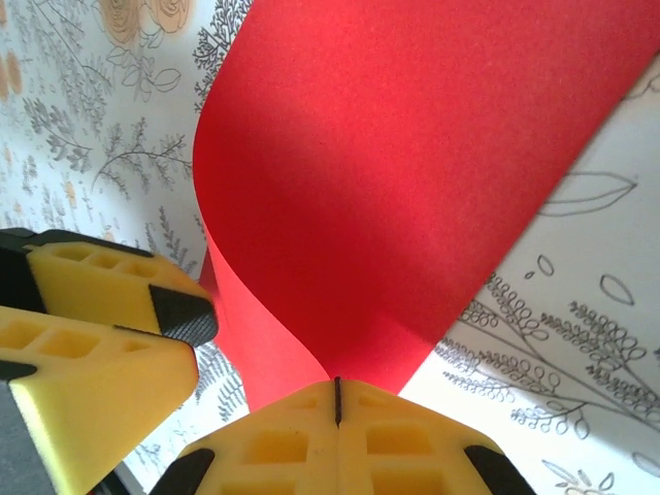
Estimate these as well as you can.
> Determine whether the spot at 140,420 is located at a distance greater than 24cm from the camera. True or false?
False.
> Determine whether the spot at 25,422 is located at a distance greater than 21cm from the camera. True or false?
False.
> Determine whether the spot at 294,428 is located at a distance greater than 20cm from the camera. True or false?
False.
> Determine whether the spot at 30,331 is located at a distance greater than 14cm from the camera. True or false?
False.
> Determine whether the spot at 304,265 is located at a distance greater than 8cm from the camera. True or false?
True.
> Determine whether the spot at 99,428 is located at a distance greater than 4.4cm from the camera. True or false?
True.
